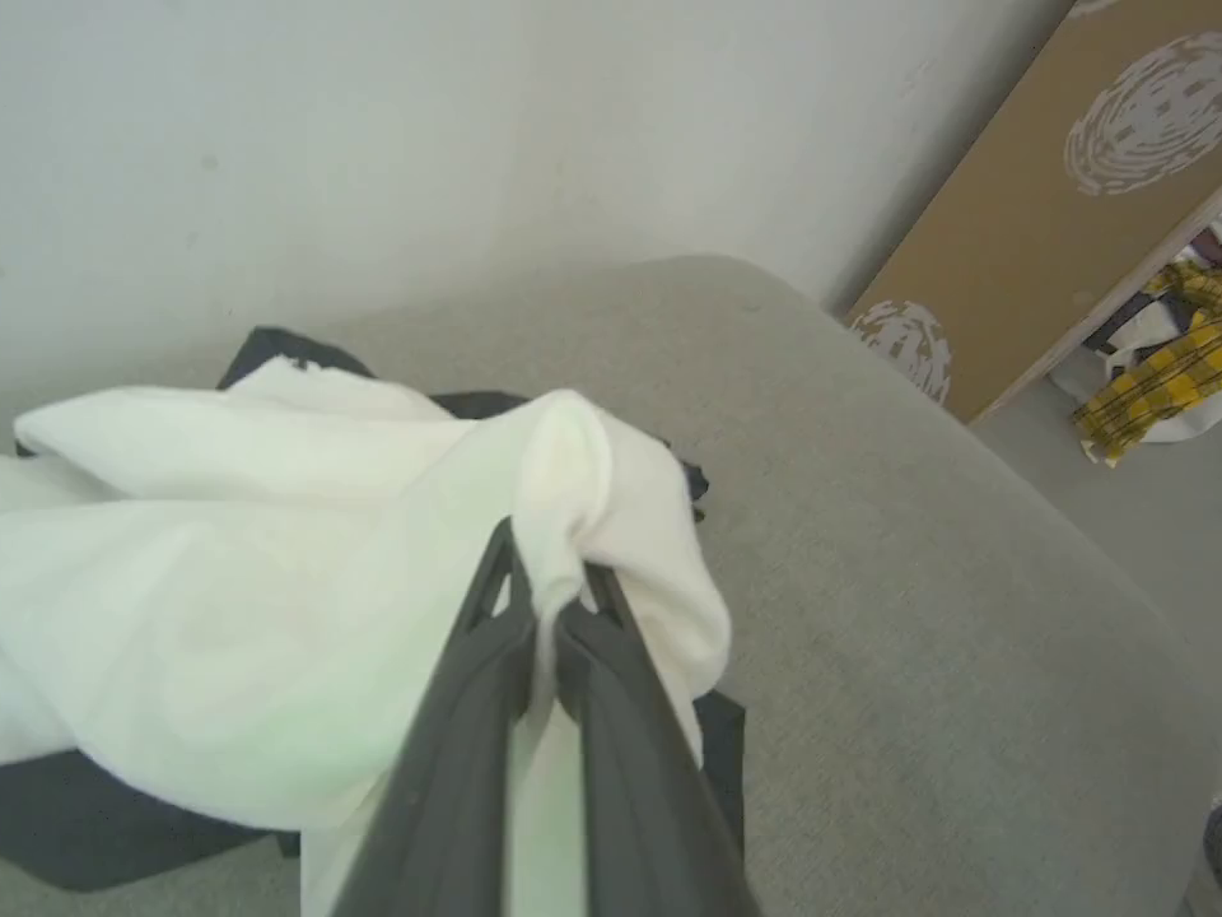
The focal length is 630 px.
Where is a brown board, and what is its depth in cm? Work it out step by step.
Location: (1094, 190)
Edge pixels: (1026, 75), (1179, 224)
Span in pixels = sqrt((1179 - 1026)^2 + (224 - 75)^2) = 214 px
True span ≈ 24.6 cm
Distance from the camera = focal length * true span / span in pixels = 630 * 24.6 / 214 = 72.4 cm
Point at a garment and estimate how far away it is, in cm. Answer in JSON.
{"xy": [204, 600], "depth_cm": 17.1}
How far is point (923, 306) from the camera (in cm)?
92.3
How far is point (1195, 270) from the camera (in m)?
1.117
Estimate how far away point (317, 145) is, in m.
0.404
